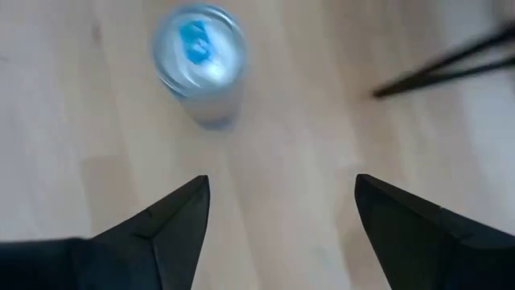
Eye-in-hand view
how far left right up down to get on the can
1.7 in left, 2.1 in up
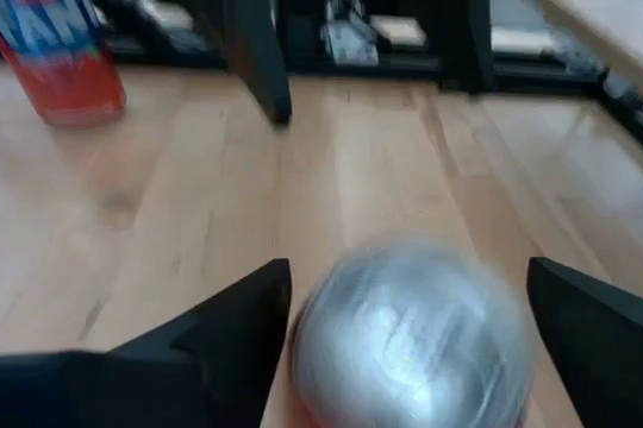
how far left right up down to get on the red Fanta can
9.0 in left, 3.0 in up
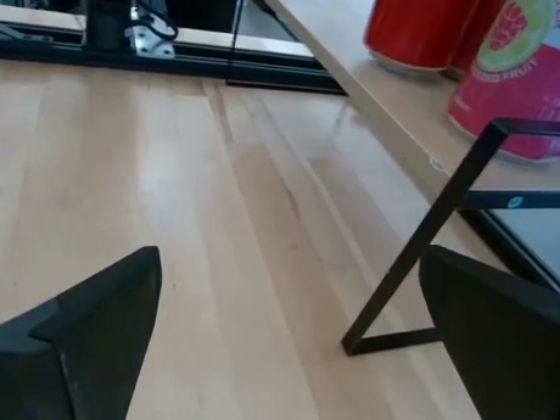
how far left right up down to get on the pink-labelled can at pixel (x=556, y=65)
4.9 in right, 2.0 in up
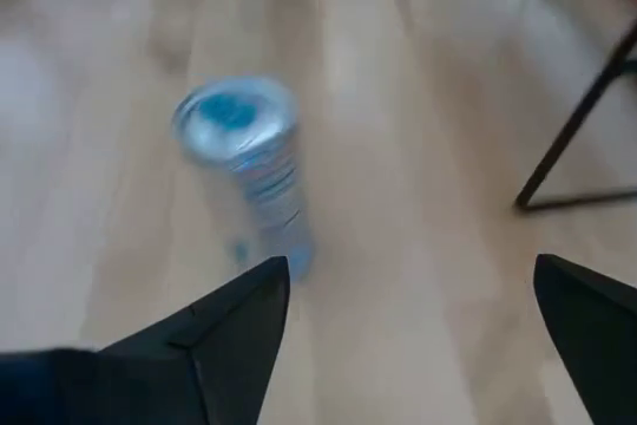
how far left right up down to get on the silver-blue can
2.8 in left, 1.4 in up
